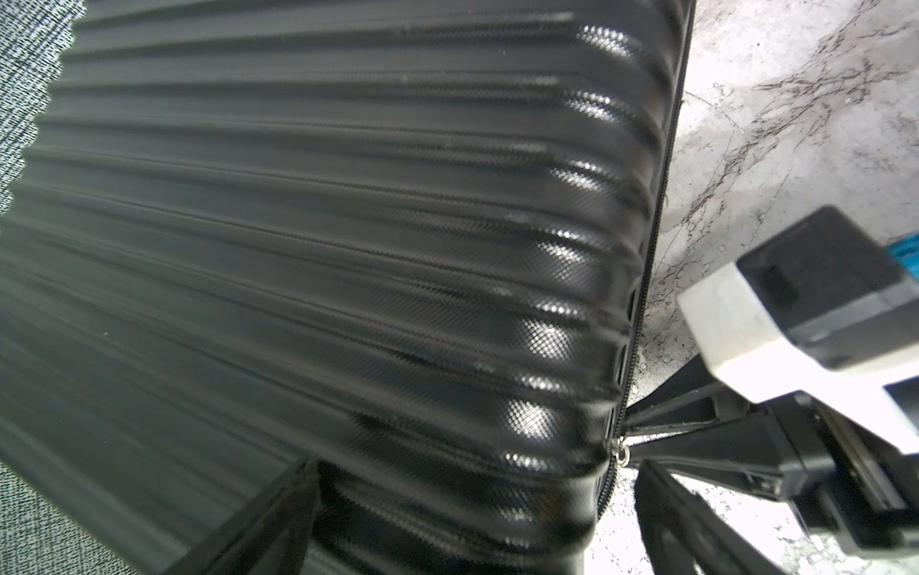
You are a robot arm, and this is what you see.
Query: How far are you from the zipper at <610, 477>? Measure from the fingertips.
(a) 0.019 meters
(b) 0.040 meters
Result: b
